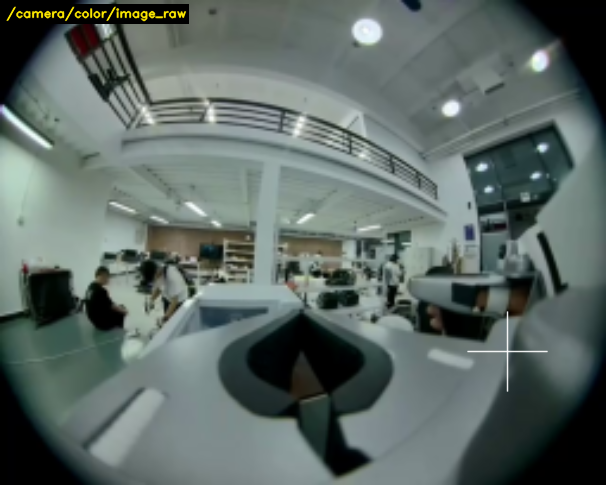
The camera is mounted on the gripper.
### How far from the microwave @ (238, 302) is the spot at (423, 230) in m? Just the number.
5.87

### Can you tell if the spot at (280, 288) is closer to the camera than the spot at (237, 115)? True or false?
true

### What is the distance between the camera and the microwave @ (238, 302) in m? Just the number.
0.49

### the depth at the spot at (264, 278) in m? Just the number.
1.53

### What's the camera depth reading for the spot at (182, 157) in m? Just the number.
1.34

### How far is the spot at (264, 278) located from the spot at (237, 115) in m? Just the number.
2.50

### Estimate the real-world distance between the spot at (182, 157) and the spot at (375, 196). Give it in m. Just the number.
3.06

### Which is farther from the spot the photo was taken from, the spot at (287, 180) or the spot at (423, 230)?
spot at (423, 230)

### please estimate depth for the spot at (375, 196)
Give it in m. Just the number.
2.39

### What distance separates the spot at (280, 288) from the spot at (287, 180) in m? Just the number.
2.28

